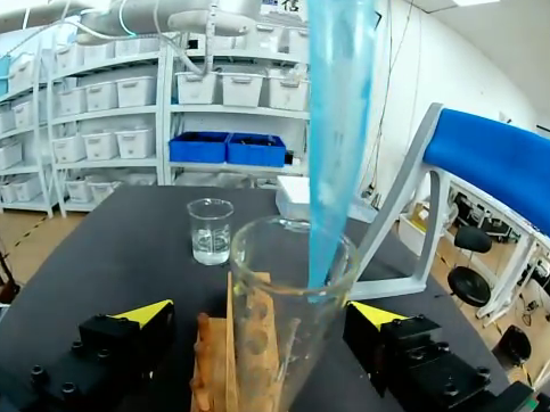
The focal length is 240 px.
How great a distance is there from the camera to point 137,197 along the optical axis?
525 mm

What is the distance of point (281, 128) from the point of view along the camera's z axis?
2.19 meters

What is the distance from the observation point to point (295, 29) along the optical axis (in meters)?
1.38

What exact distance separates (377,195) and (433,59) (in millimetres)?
1896

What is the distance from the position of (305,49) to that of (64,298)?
1.83 meters

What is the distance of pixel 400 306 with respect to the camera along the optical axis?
292mm

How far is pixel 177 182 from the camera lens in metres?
1.90

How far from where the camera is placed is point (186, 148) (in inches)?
62.47

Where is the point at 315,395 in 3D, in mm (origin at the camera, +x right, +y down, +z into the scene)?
(42, 178, 173)

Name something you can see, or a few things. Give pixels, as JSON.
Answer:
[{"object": "test tube", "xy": [276, 353]}]

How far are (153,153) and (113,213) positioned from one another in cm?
155.7

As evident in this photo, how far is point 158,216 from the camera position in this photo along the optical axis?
1.488ft

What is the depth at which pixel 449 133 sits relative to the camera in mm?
193

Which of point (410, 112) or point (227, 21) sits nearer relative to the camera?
point (227, 21)

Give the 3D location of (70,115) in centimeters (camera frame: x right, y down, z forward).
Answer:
(-169.9, -80.7, 136.2)

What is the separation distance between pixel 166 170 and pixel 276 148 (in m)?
0.84

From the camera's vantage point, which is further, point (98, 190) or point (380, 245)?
point (98, 190)

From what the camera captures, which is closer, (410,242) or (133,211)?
(133,211)
